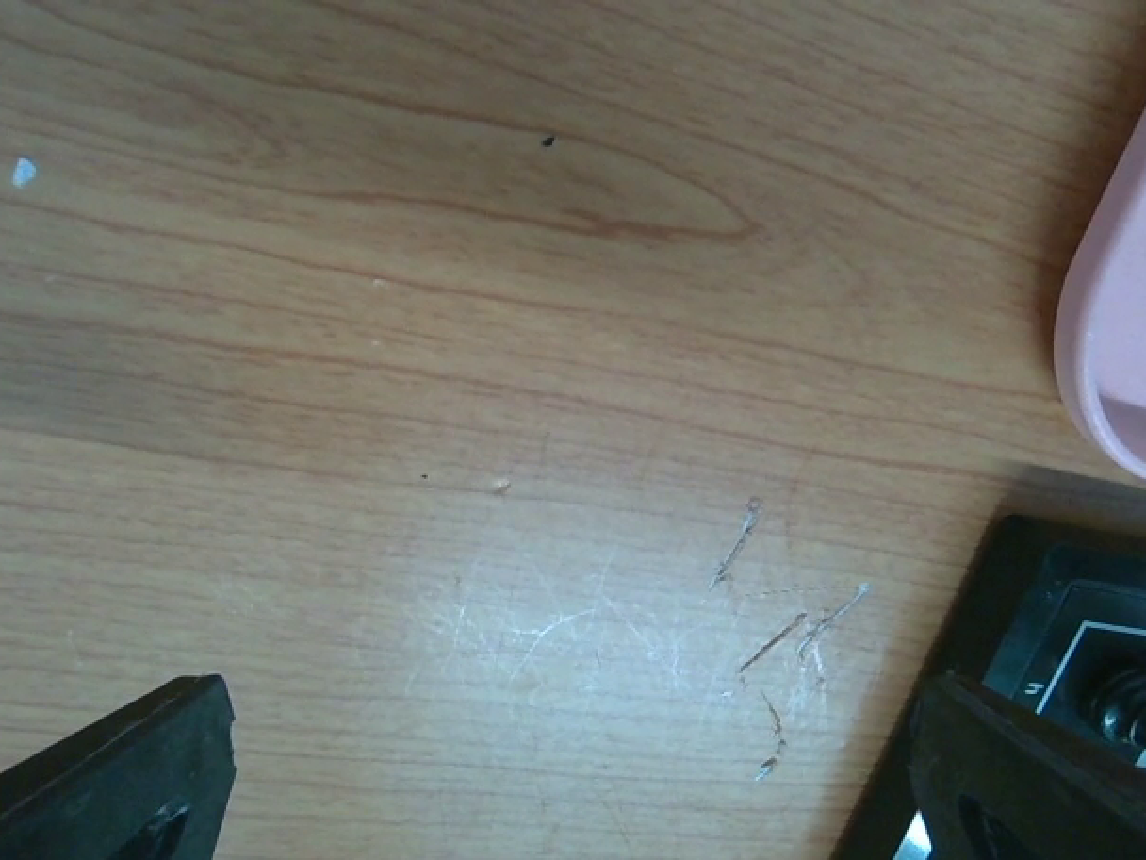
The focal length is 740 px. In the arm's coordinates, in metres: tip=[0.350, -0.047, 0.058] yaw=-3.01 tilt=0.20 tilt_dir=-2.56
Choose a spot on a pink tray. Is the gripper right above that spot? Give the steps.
Pink tray: pixel (1116, 321)
Going straight down, the gripper lands at: (529, 560)
Offset right in the image ≈ 0.110 m
Offset up in the image ≈ 0.042 m
Image right, in the arm's axes = (cos(yaw), sin(yaw)) = (cos(-3.01), sin(-3.01)) = (-0.991, -0.131)
Image up, in the arm's axes = (-sin(yaw), cos(yaw)) = (0.131, -0.991)
Move = offset right × image right + offset up × image up = 0.110 × (-0.991, -0.131) + 0.042 × (0.131, -0.991) = (-0.104, -0.056) m
Target = tip + move = (0.350, -0.047) + (-0.104, -0.056) = (0.246, -0.103) m
Length of the move = √((-0.104)² + (-0.056)²) = 0.118 m
Lined up (within 0.02 m)? 0.118 ≥ 0.02, so no
